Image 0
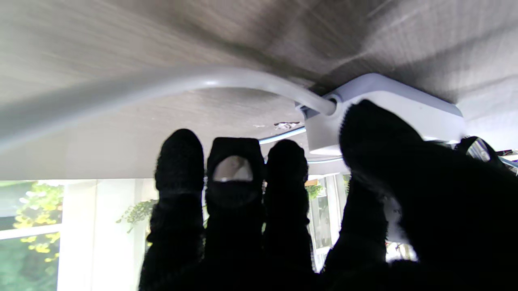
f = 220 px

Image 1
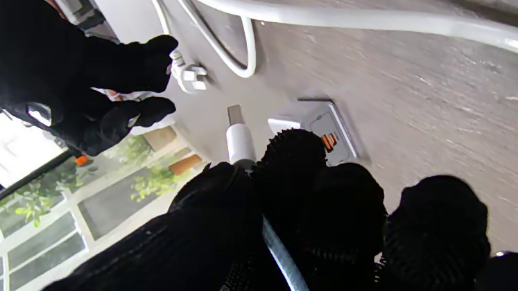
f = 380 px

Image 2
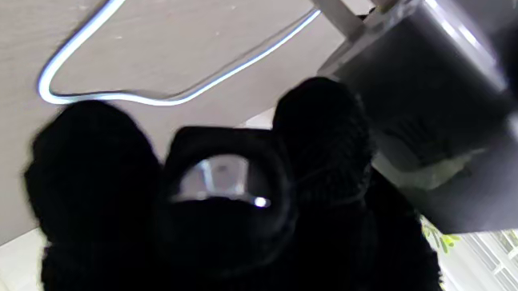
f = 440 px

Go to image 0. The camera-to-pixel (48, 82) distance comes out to 8.1 cm.
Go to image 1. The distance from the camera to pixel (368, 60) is 18.6 cm.
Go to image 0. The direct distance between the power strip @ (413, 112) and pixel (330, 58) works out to 6.4 cm.
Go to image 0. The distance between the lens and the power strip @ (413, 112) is 11.4 cm.
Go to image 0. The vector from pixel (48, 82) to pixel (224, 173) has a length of 7.4 cm.
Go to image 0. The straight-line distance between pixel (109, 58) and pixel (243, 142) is 6.0 cm.
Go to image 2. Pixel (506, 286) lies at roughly 81.4 cm from the camera.
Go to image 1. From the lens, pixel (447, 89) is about 15.0 cm away.
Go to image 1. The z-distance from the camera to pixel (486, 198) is 16.4 cm.
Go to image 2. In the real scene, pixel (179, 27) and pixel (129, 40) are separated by 3.2 cm, point to point.
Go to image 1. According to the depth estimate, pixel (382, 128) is 20.8 cm from the camera.
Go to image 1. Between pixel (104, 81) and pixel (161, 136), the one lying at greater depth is pixel (161, 136).
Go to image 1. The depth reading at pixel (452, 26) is 12.1 cm.
